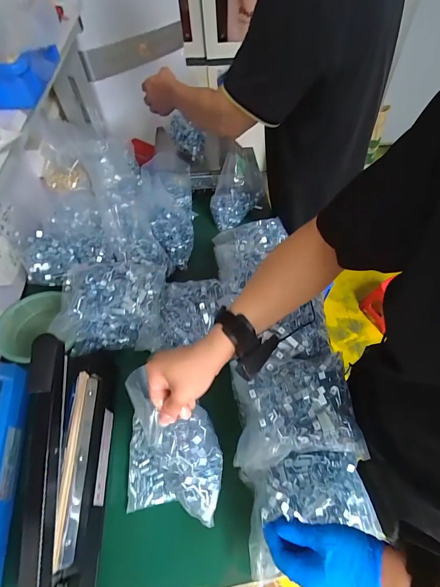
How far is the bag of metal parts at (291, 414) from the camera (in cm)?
50.5
